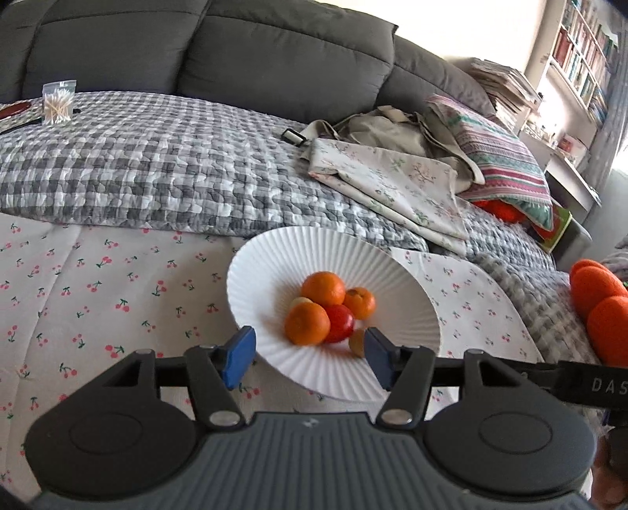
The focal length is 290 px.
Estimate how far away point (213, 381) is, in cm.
7.5
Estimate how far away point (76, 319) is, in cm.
19.4
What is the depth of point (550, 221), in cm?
61.2
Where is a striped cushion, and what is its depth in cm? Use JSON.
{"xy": [513, 176], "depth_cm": 55.5}
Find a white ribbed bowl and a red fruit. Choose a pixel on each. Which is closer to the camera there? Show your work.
White ribbed bowl: at (269, 270), depth ~ 29.0 cm
Red fruit: at (341, 317), depth ~ 25.5 cm
Compare the depths: 25.5 < 29.0
Closer to the camera: red fruit
